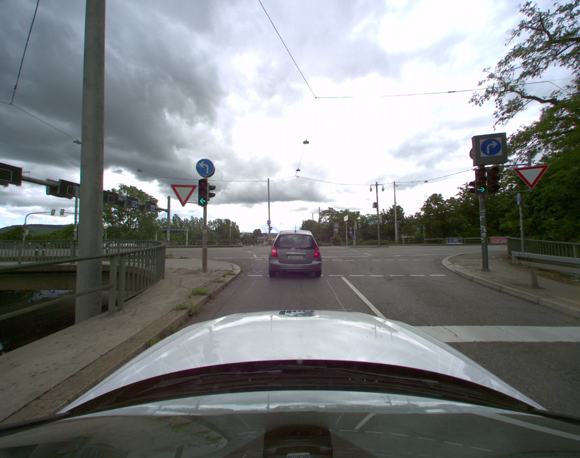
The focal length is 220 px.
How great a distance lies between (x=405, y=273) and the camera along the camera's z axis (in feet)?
25.0

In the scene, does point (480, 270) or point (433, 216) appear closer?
point (480, 270)

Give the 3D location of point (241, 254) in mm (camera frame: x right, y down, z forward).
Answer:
(-3238, 1661, 14575)

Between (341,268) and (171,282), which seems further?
(341,268)

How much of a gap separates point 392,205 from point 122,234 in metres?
72.6

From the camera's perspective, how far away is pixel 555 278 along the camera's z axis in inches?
227

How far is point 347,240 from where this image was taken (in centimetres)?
4341

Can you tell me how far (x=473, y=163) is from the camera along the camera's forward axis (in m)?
7.20

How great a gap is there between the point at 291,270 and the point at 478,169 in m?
7.07

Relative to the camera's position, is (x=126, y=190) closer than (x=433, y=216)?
No

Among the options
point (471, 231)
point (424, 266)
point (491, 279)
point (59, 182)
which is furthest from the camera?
point (471, 231)

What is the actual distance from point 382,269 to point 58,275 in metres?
14.5

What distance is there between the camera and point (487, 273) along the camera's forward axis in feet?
22.4

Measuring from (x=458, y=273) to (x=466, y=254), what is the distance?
6.05 m

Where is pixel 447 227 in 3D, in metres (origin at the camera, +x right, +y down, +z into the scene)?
(27.22, -0.19, 37.00)

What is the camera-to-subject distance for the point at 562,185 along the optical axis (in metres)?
7.35

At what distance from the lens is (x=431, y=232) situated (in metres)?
41.7

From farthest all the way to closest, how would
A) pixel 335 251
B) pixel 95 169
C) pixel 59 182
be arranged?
1. pixel 59 182
2. pixel 335 251
3. pixel 95 169

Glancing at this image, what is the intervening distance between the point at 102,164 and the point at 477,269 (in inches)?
421

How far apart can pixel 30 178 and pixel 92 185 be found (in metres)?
20.0

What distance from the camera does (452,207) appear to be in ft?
109

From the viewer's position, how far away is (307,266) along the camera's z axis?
656 cm

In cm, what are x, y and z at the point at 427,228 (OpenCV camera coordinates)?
(2663, -14, 4148)
